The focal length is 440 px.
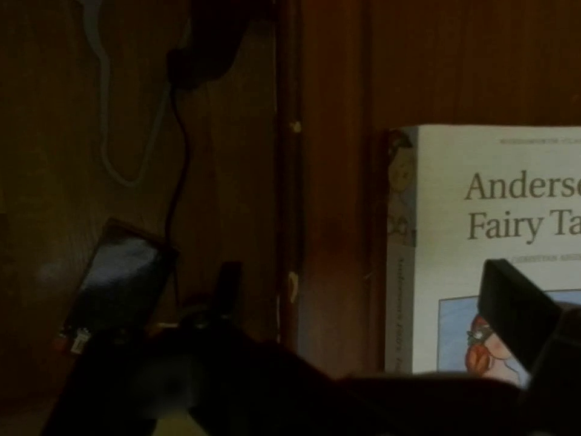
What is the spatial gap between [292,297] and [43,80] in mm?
573

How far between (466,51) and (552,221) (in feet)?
0.282

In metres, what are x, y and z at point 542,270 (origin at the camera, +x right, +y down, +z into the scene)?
(0.111, 0.023, 0.198)

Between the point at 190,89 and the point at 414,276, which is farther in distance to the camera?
the point at 190,89

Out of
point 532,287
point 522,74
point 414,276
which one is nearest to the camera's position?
point 532,287

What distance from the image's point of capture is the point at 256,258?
28.80 inches

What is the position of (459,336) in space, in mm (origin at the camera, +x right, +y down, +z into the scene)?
(72, 51, 192)

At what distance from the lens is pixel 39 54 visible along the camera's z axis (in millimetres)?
595

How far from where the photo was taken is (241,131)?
702 millimetres

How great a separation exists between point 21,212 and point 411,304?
596mm

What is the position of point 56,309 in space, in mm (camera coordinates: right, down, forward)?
(-336, 132, 631)

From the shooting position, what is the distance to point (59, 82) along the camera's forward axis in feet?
1.993

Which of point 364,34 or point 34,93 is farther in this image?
point 34,93

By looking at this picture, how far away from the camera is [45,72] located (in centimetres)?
60.0

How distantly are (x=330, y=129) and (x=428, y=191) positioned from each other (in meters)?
0.048

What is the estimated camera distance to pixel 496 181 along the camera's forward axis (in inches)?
7.46

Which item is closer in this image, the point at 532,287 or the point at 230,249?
the point at 532,287

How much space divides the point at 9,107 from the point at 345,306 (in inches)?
23.22

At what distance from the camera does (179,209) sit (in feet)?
2.230

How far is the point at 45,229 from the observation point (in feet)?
2.029

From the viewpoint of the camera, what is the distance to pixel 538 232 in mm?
196

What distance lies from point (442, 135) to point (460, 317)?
7.7cm

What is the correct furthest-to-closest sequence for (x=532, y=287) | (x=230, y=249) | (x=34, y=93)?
(x=230, y=249)
(x=34, y=93)
(x=532, y=287)
